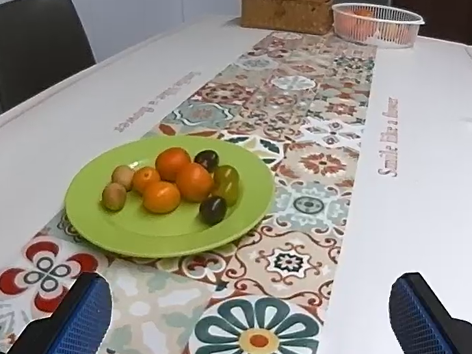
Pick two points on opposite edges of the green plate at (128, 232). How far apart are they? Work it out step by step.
Actual span ≈ 21.9 cm
Edges: (65, 199), (273, 194)
Apparent span = √((273 − 65)² + (199 − 194)²) = 208 px
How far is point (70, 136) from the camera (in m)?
0.588
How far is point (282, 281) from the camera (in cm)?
35.2
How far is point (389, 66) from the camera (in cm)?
89.9
